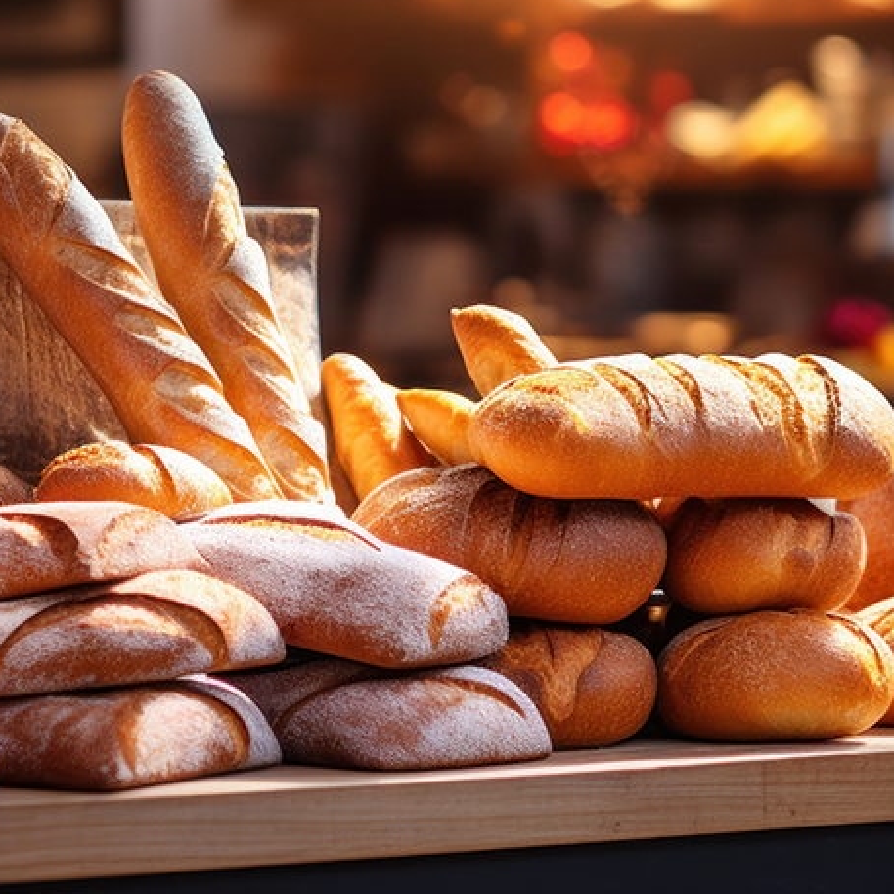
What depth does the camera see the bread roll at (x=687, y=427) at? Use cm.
144.7 centimetres

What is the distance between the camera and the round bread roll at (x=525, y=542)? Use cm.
145.1 centimetres

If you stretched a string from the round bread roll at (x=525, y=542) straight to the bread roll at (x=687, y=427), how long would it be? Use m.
0.124 metres

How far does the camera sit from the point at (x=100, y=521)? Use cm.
135.6 centimetres

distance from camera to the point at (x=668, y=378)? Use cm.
149.1 centimetres

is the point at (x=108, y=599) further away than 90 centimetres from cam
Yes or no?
yes

